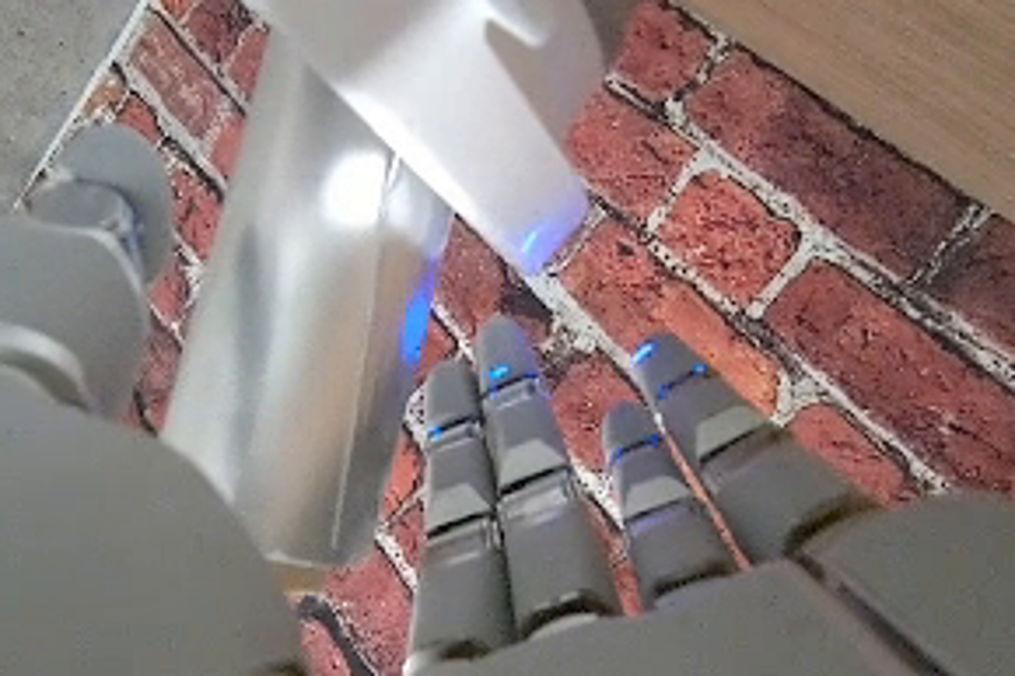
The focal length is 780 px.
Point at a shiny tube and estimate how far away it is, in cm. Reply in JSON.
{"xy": [302, 355], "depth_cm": 13.2}
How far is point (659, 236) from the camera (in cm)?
54.5
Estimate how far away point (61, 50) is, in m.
0.87
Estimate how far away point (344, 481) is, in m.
0.14
